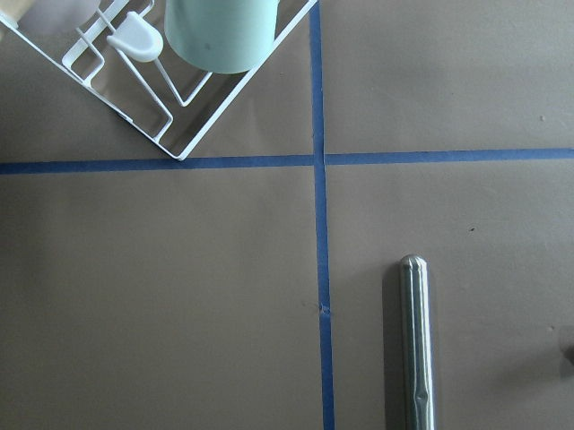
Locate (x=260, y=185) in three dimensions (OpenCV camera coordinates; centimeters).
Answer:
(-2.4, -2.8, 37.0)

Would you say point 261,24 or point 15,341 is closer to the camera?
point 261,24

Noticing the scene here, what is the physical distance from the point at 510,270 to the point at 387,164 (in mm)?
147

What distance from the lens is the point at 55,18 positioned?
10.82 inches

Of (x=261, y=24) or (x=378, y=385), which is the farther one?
(x=378, y=385)

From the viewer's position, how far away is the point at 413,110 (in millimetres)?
377

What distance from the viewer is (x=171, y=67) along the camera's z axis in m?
0.37

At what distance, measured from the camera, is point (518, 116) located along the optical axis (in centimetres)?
38.0

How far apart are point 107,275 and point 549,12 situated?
1.531 feet

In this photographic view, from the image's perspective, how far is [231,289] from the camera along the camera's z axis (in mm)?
367

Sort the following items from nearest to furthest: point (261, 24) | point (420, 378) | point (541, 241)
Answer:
point (261, 24), point (420, 378), point (541, 241)

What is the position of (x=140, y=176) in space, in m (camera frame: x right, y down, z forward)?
(-0.129, -0.036, 0.367)

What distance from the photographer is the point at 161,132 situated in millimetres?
366

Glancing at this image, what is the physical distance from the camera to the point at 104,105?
0.37 metres

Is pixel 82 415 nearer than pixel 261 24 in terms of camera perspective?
No

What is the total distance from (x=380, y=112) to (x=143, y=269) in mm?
253

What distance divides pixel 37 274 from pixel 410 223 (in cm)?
33.1

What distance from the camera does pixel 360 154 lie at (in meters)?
0.37

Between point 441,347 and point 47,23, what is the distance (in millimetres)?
397

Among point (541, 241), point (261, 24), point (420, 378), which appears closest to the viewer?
point (261, 24)

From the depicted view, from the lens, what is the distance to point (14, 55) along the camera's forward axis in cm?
36.5

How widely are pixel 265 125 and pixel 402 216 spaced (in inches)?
5.79

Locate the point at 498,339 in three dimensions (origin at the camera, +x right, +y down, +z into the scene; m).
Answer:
(0.189, 0.110, 0.374)
